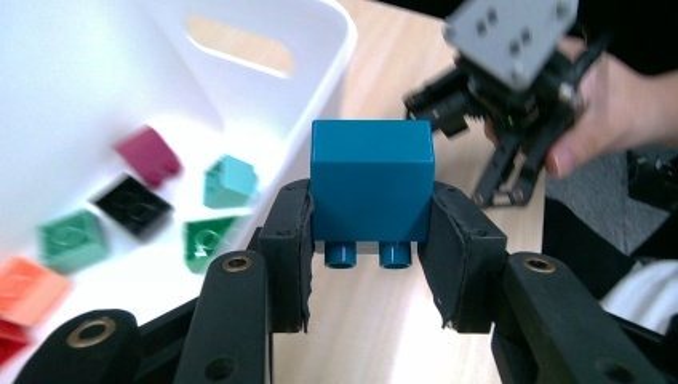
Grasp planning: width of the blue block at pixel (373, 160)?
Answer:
around 33 mm
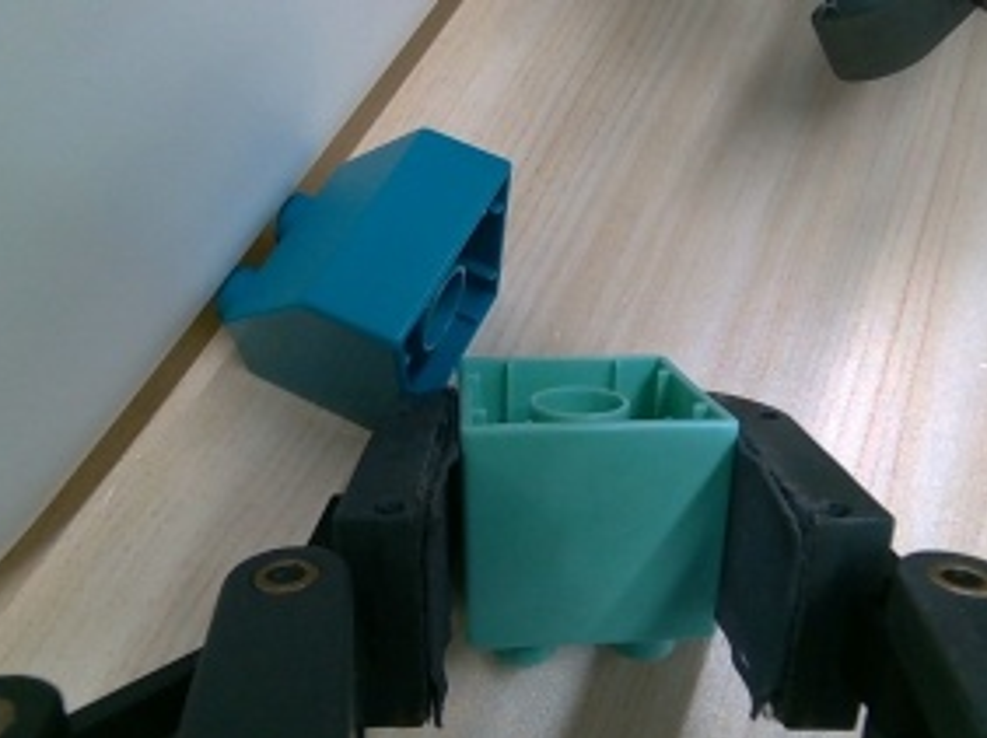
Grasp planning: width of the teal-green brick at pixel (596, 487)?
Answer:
around 28 mm
